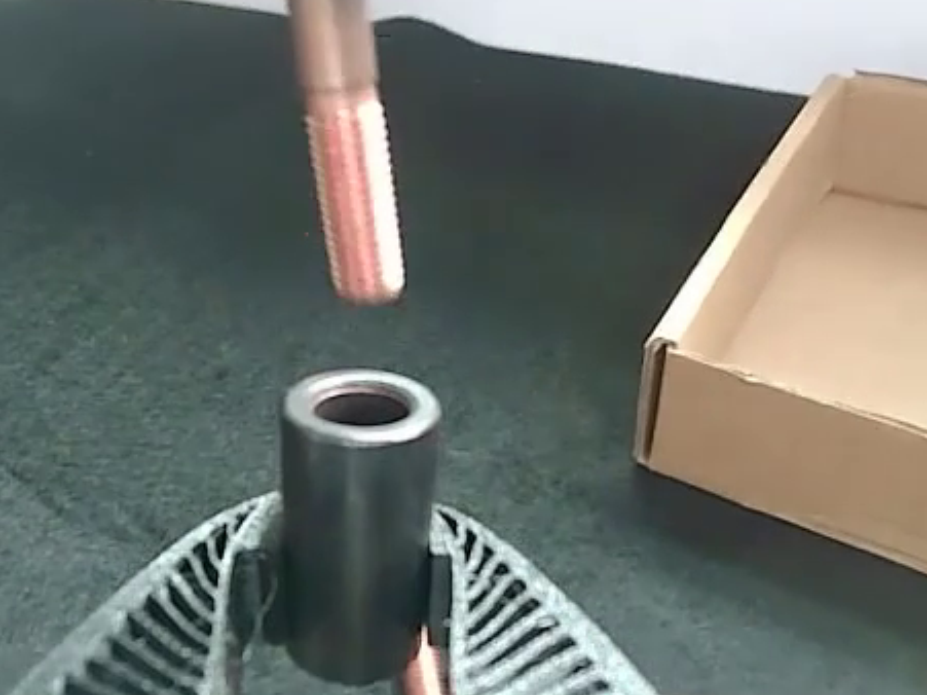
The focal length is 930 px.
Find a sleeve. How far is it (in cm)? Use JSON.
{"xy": [360, 519], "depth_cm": 10.9}
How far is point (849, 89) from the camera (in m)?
0.301
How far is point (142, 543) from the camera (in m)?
0.238
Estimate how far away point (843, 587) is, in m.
0.216
